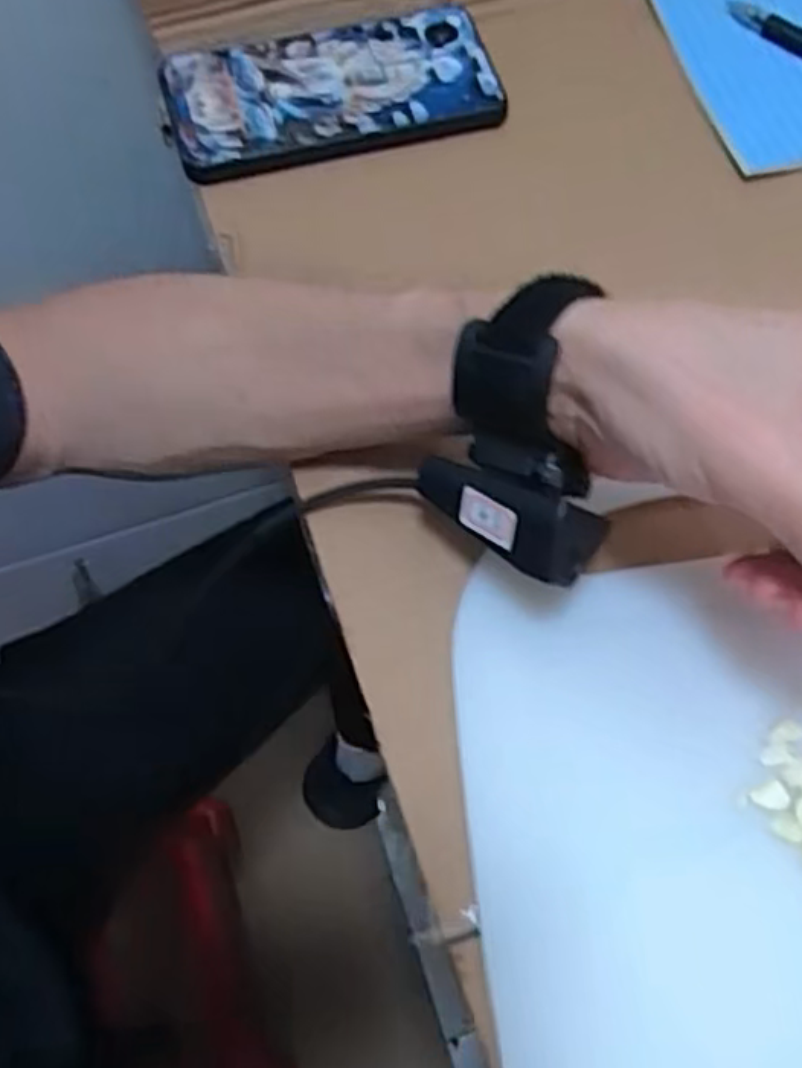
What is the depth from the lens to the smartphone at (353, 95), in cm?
44.5
